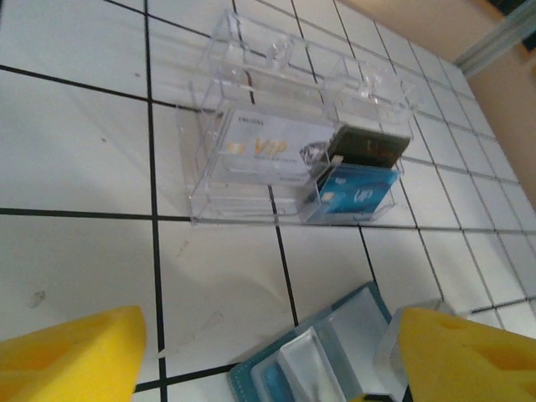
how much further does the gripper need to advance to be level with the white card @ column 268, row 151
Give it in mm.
The white card @ column 268, row 151: 157 mm.
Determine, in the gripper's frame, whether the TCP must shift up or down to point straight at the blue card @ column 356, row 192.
For pointing at the blue card @ column 356, row 192, the required vertical shift in the gripper's frame is down.
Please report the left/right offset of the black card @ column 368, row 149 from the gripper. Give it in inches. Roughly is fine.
Roughly 3 in right for the black card @ column 368, row 149.
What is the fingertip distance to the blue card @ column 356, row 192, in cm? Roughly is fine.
Around 22 cm to the blue card @ column 356, row 192.
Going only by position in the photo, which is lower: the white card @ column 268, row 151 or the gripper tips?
In the photo, the gripper tips appear lower than the white card @ column 268, row 151.
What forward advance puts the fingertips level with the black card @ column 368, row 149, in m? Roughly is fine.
It's 0.20 m.
